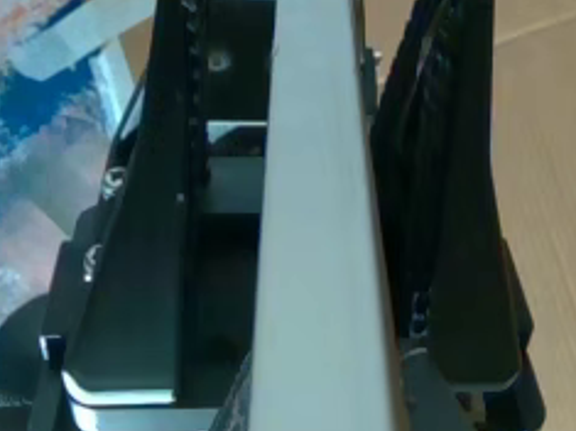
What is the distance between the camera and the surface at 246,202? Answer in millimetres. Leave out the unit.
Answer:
168
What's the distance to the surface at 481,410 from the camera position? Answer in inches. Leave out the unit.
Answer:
5.5
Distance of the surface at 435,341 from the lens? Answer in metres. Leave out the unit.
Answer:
0.130
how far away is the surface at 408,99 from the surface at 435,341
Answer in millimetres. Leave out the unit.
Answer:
40
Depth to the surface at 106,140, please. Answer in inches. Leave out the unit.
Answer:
31.9
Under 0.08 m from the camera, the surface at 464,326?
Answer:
no
